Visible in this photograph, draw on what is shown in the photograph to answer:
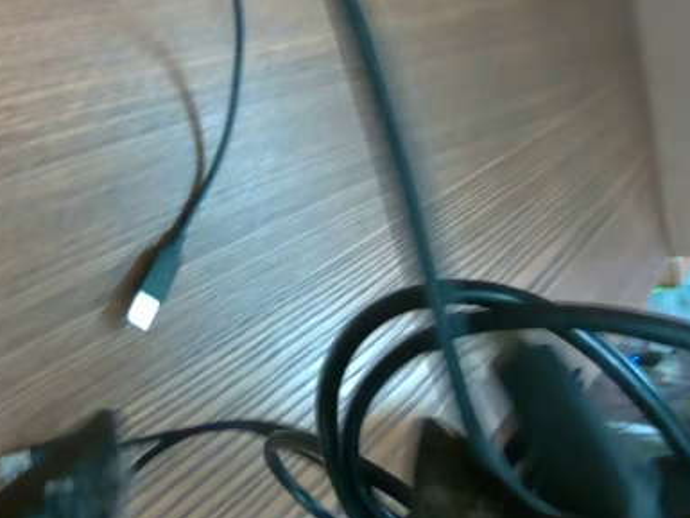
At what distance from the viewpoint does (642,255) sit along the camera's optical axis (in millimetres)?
782

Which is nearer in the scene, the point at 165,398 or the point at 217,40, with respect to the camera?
the point at 165,398

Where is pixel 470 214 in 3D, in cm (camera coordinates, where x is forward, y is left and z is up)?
(47.0, -9.6, 3.5)

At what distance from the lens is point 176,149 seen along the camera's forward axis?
0.887ft

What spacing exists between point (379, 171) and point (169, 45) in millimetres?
165

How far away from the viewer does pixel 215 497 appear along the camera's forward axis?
28.9 cm

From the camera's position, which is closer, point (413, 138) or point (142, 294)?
point (142, 294)

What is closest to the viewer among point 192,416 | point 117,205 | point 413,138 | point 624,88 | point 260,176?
point 117,205

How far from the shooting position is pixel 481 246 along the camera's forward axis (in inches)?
19.03

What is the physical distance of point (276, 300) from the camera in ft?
1.046

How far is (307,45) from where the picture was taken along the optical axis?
336 mm

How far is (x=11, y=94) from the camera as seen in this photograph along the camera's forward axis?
213mm

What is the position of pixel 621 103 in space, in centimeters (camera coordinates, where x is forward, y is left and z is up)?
(72.7, -32.6, 18.7)

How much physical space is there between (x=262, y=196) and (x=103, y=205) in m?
0.092

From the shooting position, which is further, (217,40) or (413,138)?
(413,138)

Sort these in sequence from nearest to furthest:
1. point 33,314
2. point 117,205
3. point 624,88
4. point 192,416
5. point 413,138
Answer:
1. point 33,314
2. point 117,205
3. point 192,416
4. point 413,138
5. point 624,88

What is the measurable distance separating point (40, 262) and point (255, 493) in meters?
0.168

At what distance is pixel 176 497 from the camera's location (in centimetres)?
27.2

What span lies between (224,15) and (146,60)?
5.7 cm

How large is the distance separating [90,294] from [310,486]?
0.178 metres

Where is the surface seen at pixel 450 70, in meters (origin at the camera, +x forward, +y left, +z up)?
(0.451, -0.079, 0.144)

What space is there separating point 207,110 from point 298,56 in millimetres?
76

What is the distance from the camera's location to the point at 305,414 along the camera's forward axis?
336mm
